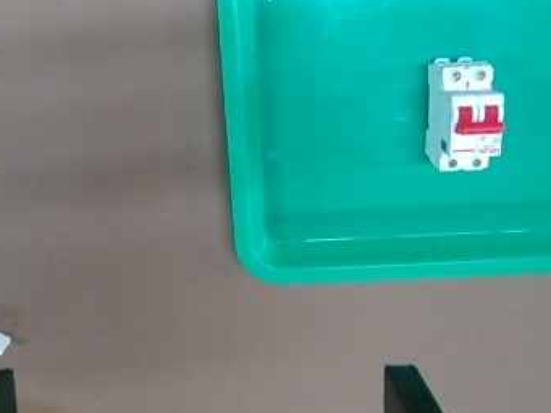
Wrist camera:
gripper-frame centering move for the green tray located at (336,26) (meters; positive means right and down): (0.086, -0.117)
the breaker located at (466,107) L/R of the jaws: right
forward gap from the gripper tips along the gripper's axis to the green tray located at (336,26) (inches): 12.8
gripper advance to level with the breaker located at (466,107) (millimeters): 264
